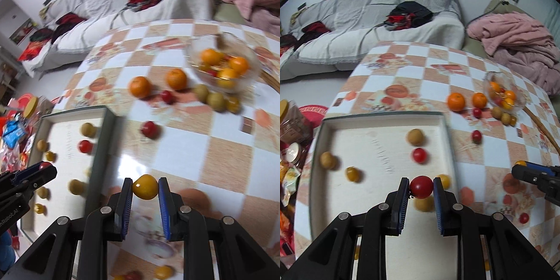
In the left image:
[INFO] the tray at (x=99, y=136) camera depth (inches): 8.0
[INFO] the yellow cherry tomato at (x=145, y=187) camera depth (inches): 4.2
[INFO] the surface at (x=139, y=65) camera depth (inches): 11.1
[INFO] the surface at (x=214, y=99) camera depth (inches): 6.8
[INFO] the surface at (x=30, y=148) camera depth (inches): 20.6
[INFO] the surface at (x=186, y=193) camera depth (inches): 6.5
